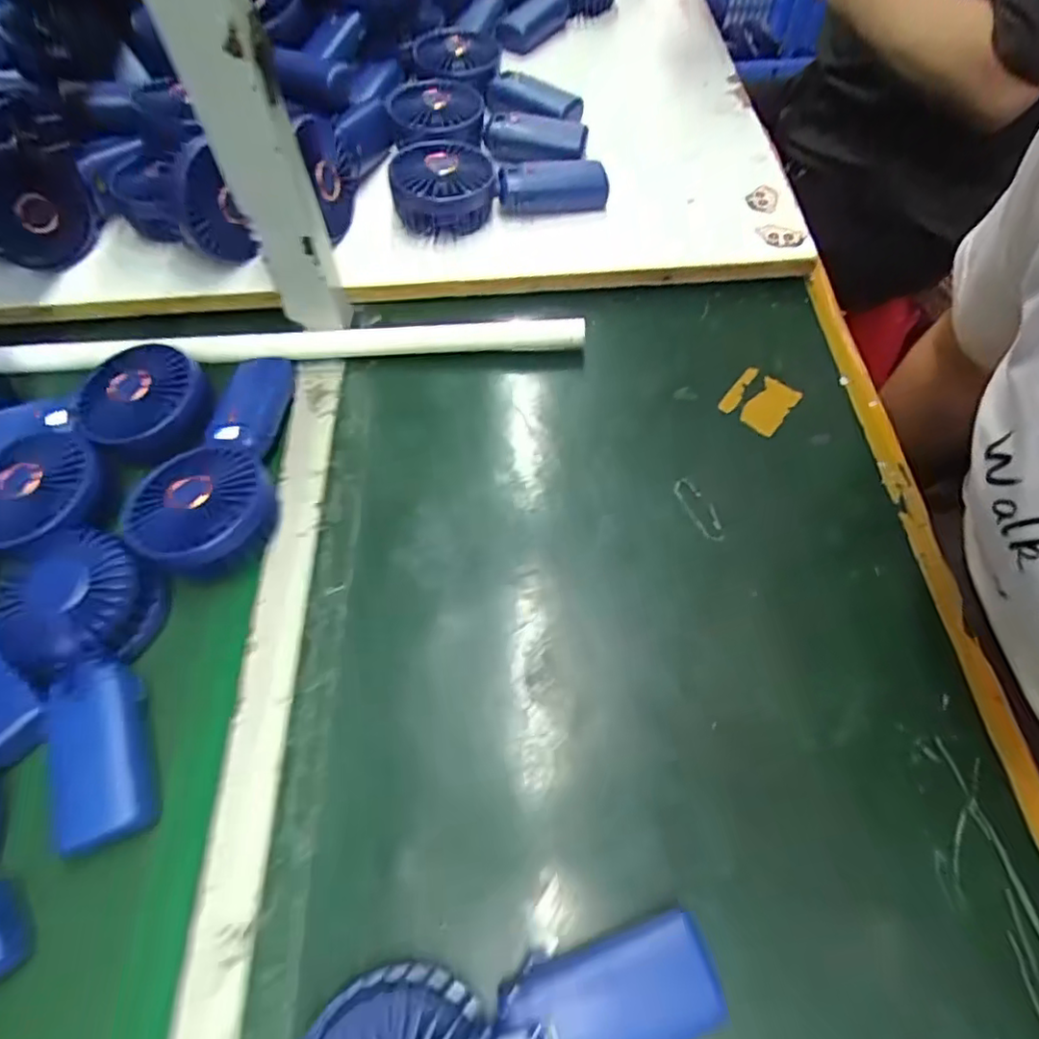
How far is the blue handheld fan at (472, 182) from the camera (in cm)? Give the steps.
Edge pixels: (390, 188), (608, 188)
True size ~ 19.4 cm
Size in the image = 608 - 390 = 218 px
Focal length ~ 620 px
Distance = focal length * true size / size in the image = 620 * 19.4 / 218 = 55.2 cm
